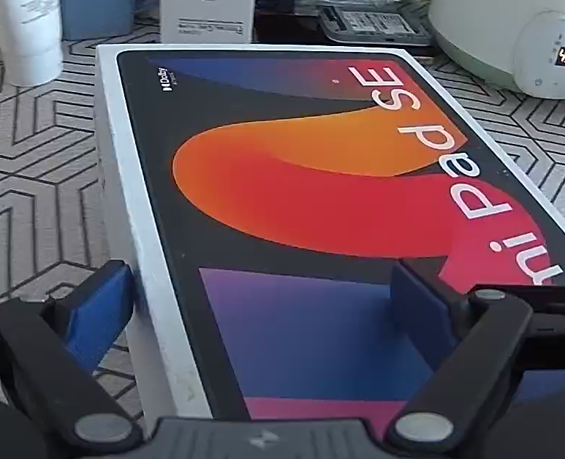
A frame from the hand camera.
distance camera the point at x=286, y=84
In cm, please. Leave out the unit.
22.6

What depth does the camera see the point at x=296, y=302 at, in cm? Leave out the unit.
15.5

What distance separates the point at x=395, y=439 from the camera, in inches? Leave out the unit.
2.5

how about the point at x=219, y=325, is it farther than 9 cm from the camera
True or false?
True.

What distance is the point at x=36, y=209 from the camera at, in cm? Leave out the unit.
28.6

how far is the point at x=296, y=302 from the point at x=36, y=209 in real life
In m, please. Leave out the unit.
0.195

